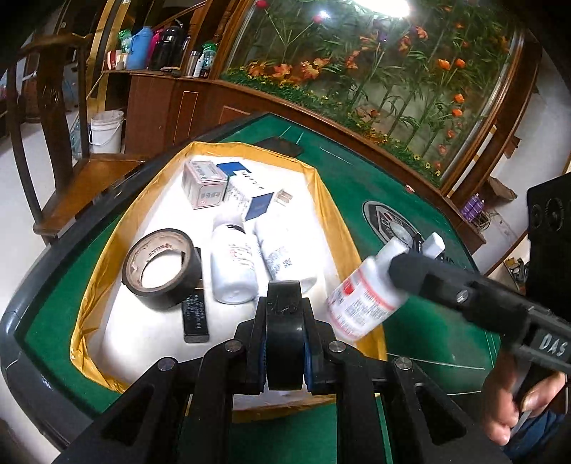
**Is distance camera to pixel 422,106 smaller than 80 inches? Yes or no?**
Yes

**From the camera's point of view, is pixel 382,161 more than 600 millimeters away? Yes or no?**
Yes

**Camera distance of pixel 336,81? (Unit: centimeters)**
I'd say 102.7 centimeters.

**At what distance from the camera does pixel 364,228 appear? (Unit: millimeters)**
Its depth is about 334 millimeters.

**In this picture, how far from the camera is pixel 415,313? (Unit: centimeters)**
Looks like 24.2 centimeters.

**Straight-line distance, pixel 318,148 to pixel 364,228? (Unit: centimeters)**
That's roughly 31.9 centimeters.

